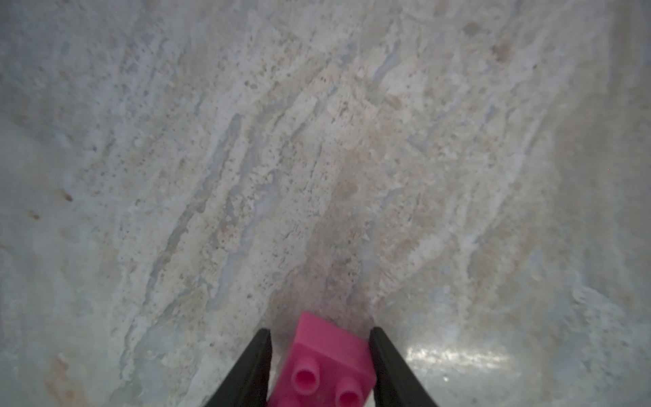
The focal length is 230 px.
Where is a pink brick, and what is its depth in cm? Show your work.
Location: (326, 373)
Opposite edges: (286, 359), (370, 390)
Apparent size = √((370 − 286)² + (390 − 359)²) = 90 px
Physical size ≈ 3.0 cm
Depth = focal length × physical size / apparent size = 230 × 3.0 / 90 = 7.7 cm
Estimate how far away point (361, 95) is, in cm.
9.1
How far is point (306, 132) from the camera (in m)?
0.094
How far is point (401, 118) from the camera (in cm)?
9.0
